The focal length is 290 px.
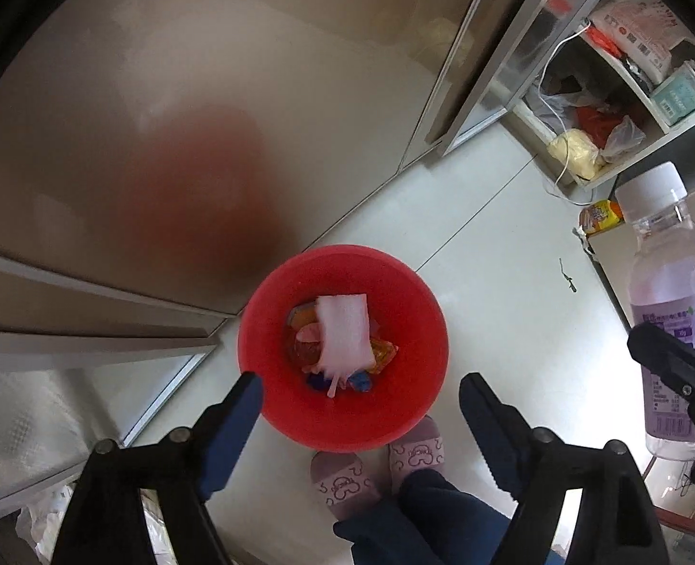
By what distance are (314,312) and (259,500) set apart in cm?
39.6

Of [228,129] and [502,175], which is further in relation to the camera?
[502,175]

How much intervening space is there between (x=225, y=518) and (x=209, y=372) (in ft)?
1.06

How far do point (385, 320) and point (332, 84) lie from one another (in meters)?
0.31

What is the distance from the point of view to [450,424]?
1.569 feet

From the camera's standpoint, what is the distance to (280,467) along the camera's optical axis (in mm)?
448

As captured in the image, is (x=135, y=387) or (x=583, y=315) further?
(x=583, y=315)

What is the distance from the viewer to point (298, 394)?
362 millimetres

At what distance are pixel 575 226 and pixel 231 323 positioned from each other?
820 millimetres

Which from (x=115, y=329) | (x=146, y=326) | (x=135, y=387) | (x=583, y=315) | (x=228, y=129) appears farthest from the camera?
(x=583, y=315)

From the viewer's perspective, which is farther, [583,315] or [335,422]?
[583,315]

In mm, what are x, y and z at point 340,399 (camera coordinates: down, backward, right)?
(167, -396, -12)

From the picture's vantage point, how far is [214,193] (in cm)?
18.3

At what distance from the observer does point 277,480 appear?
0.44m

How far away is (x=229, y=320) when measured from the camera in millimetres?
480

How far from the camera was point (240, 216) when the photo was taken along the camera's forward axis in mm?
237

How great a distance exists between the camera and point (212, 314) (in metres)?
0.37

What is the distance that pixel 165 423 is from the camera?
43.4 cm

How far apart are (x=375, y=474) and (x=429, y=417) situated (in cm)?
15.2

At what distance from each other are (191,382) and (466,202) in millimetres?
637

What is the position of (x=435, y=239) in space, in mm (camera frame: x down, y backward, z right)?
(-82, -531, 166)

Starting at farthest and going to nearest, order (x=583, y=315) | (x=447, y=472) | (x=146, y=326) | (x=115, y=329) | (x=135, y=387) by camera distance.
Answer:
(x=583, y=315) → (x=447, y=472) → (x=135, y=387) → (x=146, y=326) → (x=115, y=329)

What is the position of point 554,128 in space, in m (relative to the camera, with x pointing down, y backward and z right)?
(-0.381, -0.501, 0.490)
